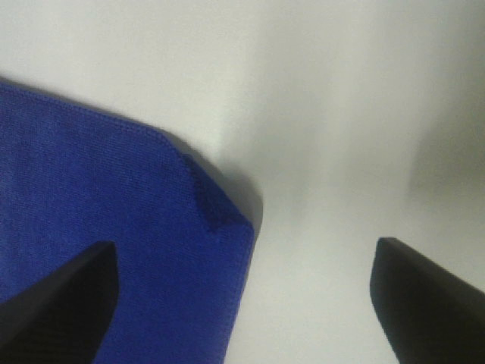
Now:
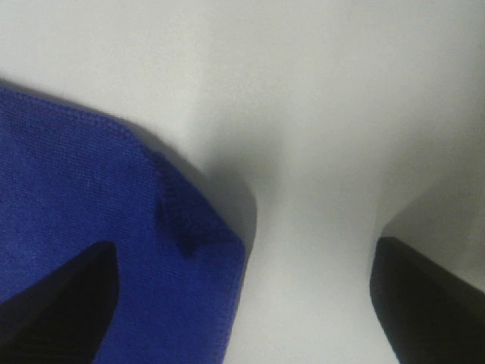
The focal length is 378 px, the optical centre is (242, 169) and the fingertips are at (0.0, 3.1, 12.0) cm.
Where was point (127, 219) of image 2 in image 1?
[158, 209]
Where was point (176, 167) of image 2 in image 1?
[201, 166]
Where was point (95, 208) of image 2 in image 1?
[131, 200]
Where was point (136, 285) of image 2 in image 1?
[162, 266]
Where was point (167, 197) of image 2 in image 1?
[195, 188]
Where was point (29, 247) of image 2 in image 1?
[70, 235]
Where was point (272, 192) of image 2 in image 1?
[278, 186]
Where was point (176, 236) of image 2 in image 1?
[199, 220]
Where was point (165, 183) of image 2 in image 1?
[194, 177]
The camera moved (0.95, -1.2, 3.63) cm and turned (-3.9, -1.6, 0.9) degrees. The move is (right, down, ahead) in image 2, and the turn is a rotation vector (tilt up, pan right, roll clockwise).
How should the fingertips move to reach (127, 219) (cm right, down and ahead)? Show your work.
Same point in image 1: (158, 209)
Lens distortion: small
Without the rotation = (158, 209) rotated by (3.9, 1.6, -0.9) degrees = (170, 184)
Shift in x = 170 - 127 = 43 px
Pixels from centre = 170 - 242 = -72 px
Depth = (focal length × move right - pixels from centre × move ahead) / shift = (378 × 0.95 - (-72) × 3.63) / 43 = (359.1 - (-261.36)) / 43 = 620.46 / 43 = 14.4 cm
Right of the camera = (x - centre x) × depth / focal length = (127 - 242) × 14.4 / 378 = -4.4 cm
Down from the camera = (y - centre y) × depth / focal length = (219 - 169) × 14.4 / 378 = 1.9 cm
From the fingertips = (right, down, depth) - fingertips = (-4.4, 1.9, 14.4) - (0.0, 3.1, 12.0) = (-4.4, -1.2, 2.4) cm
Between the fingers? no
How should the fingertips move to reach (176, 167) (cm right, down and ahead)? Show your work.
Same point in image 1: (201, 166)
Lens distortion: small
Without the rotation = (201, 166) rotated by (3.9, 1.6, -0.9) degrees = (211, 141)
Shift in x = 211 - 176 = 35 px
Pixels from centre = 211 - 242 = -31 px
Depth = (focal length × move right - pixels from centre × move ahead) / shift = (378 × 0.95 - (-31) × 3.63) / 35 = (359.1 - (-112.53)) / 35 = 471.63 / 35 = 13.5 cm
Right of the camera = (x - centre x) × depth / focal length = (176 - 242) × 13.5 / 378 = -2.4 cm
Down from the camera = (y - centre y) × depth / focal length = (167 - 169) × 13.5 / 378 = -0.1 cm
From the fingertips = (right, down, depth) - fingertips = (-2.4, -0.1, 13.5) - (0.0, 3.1, 12.0) = (-2.4, -3.2, 1.5) cm
Between the fingers? no
